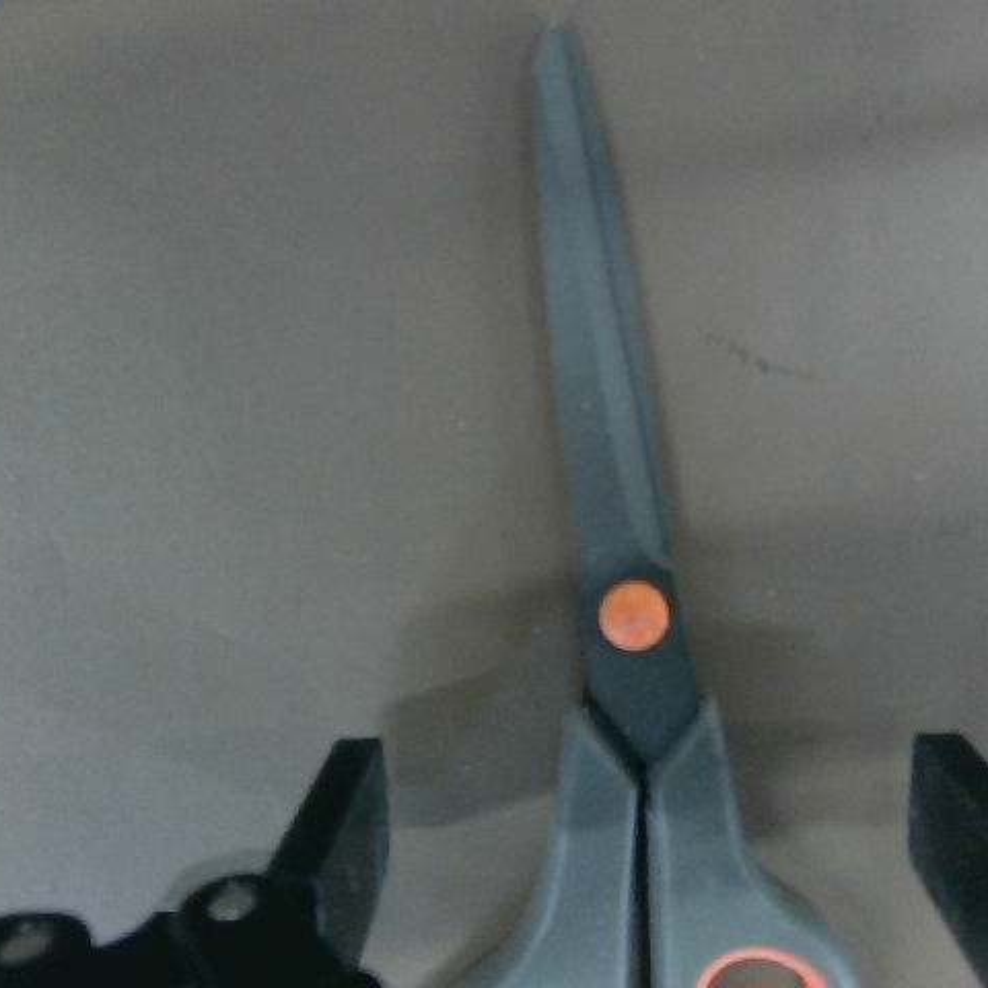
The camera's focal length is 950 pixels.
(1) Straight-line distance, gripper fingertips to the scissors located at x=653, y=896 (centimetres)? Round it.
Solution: About 1 centimetre straight-line.
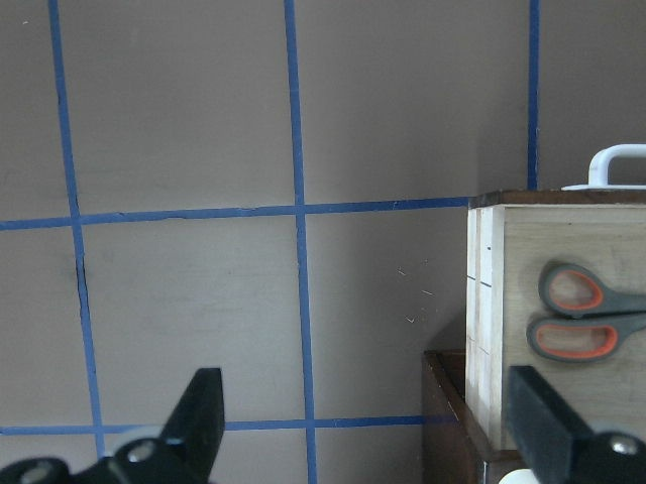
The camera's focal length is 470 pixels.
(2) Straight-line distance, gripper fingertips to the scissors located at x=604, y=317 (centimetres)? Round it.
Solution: About 28 centimetres straight-line.
